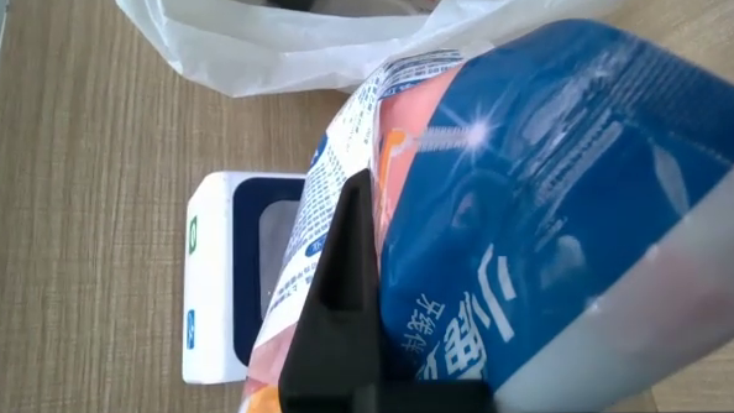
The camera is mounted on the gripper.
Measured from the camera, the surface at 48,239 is 19 centimeters away.
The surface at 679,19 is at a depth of 36 centimeters.
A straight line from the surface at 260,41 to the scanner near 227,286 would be 15 centimeters long.
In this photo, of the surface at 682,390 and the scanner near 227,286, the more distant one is the surface at 682,390.
